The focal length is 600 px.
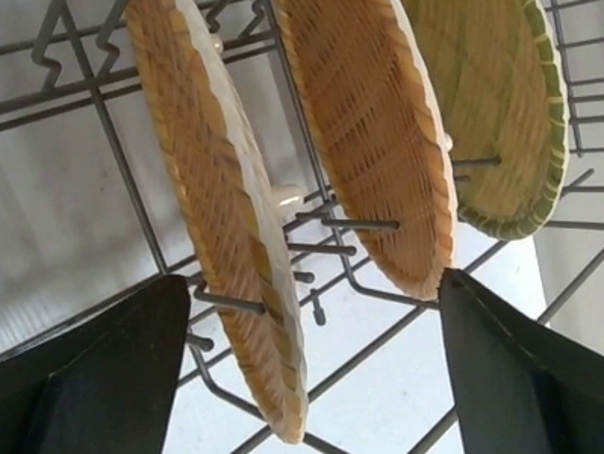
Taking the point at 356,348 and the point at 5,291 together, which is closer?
the point at 5,291

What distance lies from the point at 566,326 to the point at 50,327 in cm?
52.5

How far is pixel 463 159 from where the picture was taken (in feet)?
1.084

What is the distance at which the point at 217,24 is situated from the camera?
328mm

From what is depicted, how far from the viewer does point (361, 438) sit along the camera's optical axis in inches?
17.29

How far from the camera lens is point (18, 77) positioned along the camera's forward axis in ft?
0.904

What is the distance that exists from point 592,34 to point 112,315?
0.431m

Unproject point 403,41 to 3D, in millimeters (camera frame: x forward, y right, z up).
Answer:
(163, 28, 51)

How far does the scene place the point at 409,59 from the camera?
16.4 cm

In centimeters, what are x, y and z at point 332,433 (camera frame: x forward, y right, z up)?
(42.0, 2.1, -14.4)

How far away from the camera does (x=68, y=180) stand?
296 millimetres

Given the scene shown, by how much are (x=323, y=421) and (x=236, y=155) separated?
1.056 feet

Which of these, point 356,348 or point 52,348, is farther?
point 356,348

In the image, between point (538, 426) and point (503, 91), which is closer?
point (538, 426)

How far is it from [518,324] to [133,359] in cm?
7.0

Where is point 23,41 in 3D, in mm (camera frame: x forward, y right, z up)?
(272, -125, 84)

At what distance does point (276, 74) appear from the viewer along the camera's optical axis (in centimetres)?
36.7

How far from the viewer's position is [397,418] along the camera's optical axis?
1.518ft

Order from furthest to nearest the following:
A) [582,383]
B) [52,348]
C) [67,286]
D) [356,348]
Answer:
1. [356,348]
2. [67,286]
3. [52,348]
4. [582,383]

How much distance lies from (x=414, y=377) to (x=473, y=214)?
18.3 cm

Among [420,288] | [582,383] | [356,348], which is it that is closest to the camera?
[582,383]

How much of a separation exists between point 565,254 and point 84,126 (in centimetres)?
47.9

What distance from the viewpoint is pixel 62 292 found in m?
0.298
